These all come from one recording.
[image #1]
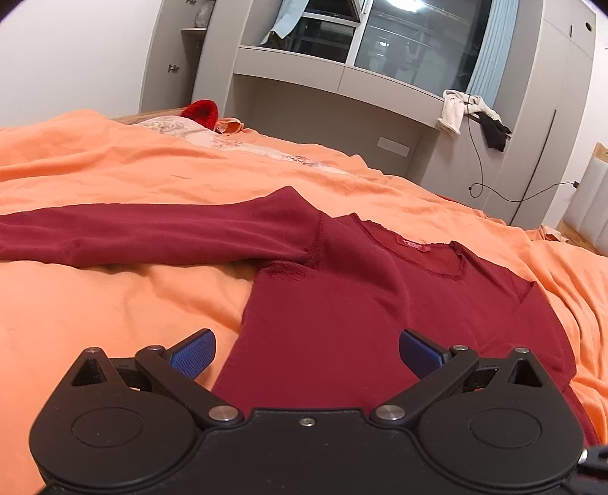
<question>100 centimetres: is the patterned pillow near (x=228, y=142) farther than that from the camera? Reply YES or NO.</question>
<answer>NO</answer>
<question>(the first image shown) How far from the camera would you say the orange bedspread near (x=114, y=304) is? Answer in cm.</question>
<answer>approximately 17.1 centimetres</answer>
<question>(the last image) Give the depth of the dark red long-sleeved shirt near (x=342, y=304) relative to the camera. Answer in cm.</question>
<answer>approximately 25.8 centimetres</answer>
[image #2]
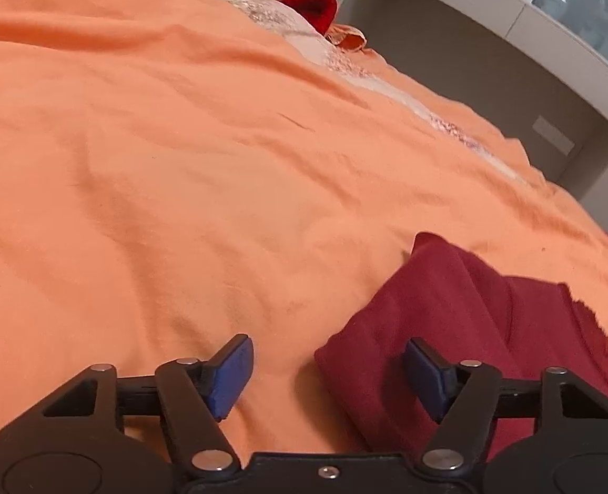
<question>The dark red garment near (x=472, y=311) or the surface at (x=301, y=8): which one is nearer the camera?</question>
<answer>the dark red garment near (x=472, y=311)</answer>
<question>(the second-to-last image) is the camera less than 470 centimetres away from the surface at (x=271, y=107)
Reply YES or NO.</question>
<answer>YES</answer>
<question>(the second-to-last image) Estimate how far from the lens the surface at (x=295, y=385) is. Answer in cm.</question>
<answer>approximately 17.3 centimetres</answer>
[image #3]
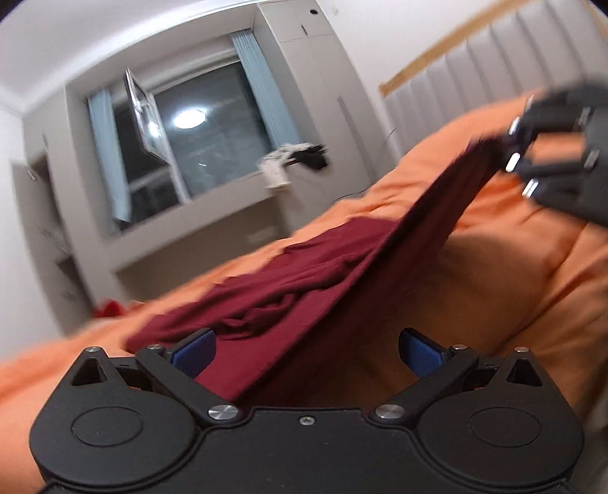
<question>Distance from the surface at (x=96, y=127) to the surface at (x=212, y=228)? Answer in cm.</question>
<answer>approximately 160.3 centimetres</answer>
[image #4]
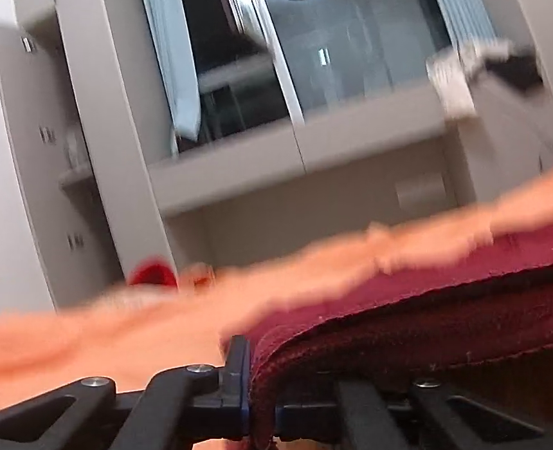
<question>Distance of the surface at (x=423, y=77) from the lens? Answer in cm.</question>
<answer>approximately 274.9 centimetres</answer>
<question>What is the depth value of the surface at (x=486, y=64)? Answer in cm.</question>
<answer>approximately 185.9 centimetres</answer>
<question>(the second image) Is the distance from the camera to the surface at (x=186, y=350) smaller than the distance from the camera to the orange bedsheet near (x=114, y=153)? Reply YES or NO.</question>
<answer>YES</answer>
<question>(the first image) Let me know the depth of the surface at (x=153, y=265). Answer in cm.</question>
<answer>approximately 22.4 centimetres</answer>
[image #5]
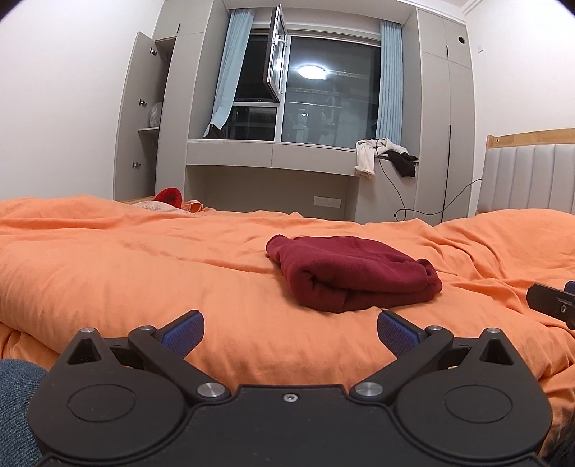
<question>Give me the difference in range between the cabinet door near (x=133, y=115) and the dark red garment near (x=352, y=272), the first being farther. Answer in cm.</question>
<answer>approximately 149.6 centimetres</answer>
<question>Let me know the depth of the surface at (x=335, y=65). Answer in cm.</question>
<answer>approximately 249.9 centimetres</answer>
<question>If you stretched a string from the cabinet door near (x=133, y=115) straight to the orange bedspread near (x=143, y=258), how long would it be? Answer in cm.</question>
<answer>approximately 214.8 centimetres</answer>
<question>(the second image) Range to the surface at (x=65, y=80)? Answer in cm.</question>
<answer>approximately 23.0 centimetres</answer>
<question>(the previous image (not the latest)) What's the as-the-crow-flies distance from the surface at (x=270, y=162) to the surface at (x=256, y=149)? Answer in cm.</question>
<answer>approximately 8.3 centimetres</answer>
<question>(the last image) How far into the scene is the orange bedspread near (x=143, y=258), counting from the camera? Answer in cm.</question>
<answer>approximately 36.7 centimetres</answer>
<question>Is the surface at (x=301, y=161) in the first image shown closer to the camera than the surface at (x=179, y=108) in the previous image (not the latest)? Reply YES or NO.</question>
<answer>YES</answer>
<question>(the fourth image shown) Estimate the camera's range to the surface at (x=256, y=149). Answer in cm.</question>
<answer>approximately 209.8 centimetres</answer>
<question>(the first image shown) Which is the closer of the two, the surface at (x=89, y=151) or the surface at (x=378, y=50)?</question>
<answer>the surface at (x=89, y=151)</answer>
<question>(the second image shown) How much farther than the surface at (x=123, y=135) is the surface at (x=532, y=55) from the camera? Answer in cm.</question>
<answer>approximately 105.6 centimetres</answer>
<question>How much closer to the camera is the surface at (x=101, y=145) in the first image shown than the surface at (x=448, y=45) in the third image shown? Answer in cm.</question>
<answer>52.1 centimetres</answer>
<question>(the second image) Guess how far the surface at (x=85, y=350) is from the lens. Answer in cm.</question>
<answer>approximately 11.5 centimetres</answer>
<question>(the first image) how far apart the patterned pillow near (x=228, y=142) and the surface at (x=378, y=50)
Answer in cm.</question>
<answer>approximately 202.4 centimetres</answer>
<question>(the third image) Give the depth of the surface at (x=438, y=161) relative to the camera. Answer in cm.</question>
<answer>approximately 62.7 centimetres</answer>
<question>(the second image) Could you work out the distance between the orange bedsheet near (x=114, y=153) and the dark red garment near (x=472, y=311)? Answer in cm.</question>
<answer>approximately 21.6 centimetres</answer>
